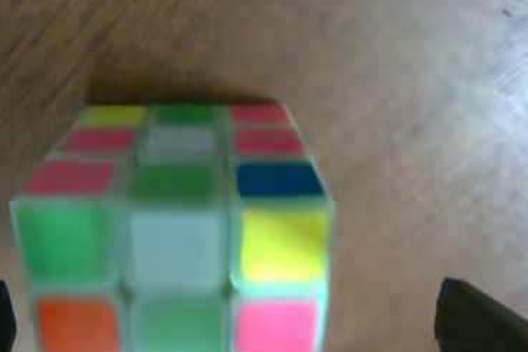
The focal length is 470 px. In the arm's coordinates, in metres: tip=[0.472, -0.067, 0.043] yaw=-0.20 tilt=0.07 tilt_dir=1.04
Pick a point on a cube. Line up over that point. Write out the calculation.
Cube: at (176, 240)
Spot straight below the gripper: (212, 307)
Error right in the picture ≈ -0.007 m
Error up in the picture ≈ 0.021 m
Picture right, in the arm's axes = (cos(yaw), sin(yaw)) = (cos(-0.20), sin(-0.20)) = (0.980, -0.199)
Picture up, in the arm's axes = (-sin(yaw), cos(yaw)) = (0.199, 0.980)
Move = error right × picture right + error up × picture up = -0.007 × (0.980, -0.199) + 0.021 × (0.199, 0.980) = (-0.003, 0.022) m
New position = tip + move = (0.472, -0.067) + (-0.003, 0.022) = (0.469, -0.045) m
Length of the move = √((-0.003)² + 0.022²) = 0.022 m
Lined up before moving (within 0.02 m)? 0.022 ≥ 0.02, so no
